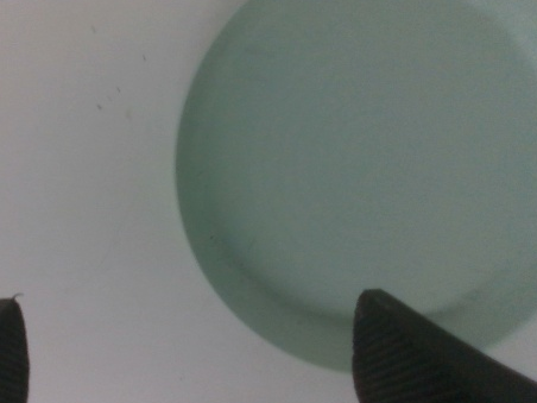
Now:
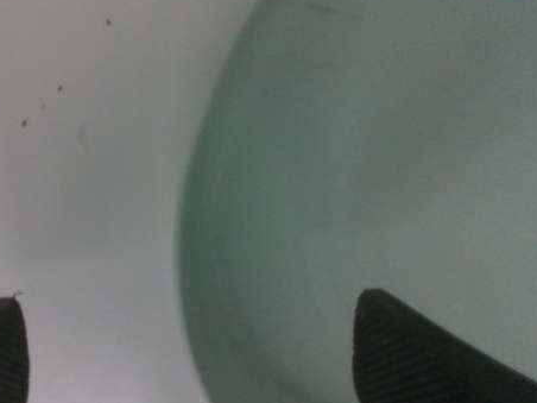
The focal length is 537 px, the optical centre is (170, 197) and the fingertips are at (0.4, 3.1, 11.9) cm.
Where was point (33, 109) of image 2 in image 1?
[104, 100]
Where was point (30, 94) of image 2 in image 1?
[103, 92]
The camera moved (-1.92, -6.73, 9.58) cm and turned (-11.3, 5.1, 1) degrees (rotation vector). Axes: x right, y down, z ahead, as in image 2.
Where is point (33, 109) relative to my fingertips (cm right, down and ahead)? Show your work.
In image 1: (104, 100)
Lens distortion: small
Without the rotation = (104, 100) rotated by (11.3, -5.1, -1) degrees = (47, -16)
Parallax in y = -16 − 109 = -125 px
Pixels from centre = -16 − 197 = -213 px
Depth = (focal length × move down − pixels from centre × move ahead) ÷ parallax = (537 × (-6.73) − (-213) × 9.58) ÷ (-125) = (-3614.01 − (-2040.54)) ÷ (-125) = -1573.47 ÷ (-125) = 12.6 cm
Right of the camera = (x − centre x) × depth ÷ focal length = (33 − 170) × 12.6 ÷ 537 = -3.2 cm
Down from the camera = (y − centre y) × depth ÷ focal length = (109 − 197) × 12.6 ÷ 537 = -2.1 cm
From the fingertips = (right, down, depth) − fingertips = (-3.2, -2.1, 12.6) − (0.4, 3.1, 11.9) = (-3.6, -5.2, 0.7) cm
Would closing now pinch that exact spot? no
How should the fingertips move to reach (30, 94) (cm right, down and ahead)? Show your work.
In image 1: (103, 92)
Lens distortion: small
Without the rotation = (103, 92) rotated by (11.3, -5.1, -1) degrees = (45, -25)
Parallax in y = -25 − 94 = -119 px
Pixels from centre = -25 − 197 = -222 px
Depth = (focal length × move down − pixels from centre × move ahead) ÷ parallax = (537 × (-6.73) − (-222) × 9.58) ÷ (-119) = (-3614.01 − (-2126.76)) ÷ (-119) = -1487.25 ÷ (-119) = 12.5 cm
Right of the camera = (x − centre x) × depth ÷ focal length = (30 − 170) × 12.5 ÷ 537 = -3.3 cm
Down from the camera = (y − centre y) × depth ÷ focal length = (94 − 197) × 12.5 ÷ 537 = -2.4 cm
From the fingertips = (right, down, depth) − fingertips = (-3.3, -2.4, 12.5) − (0.4, 3.1, 11.9) = (-3.7, -5.5, 0.6) cm
Would closing now pinch that exact spot? no
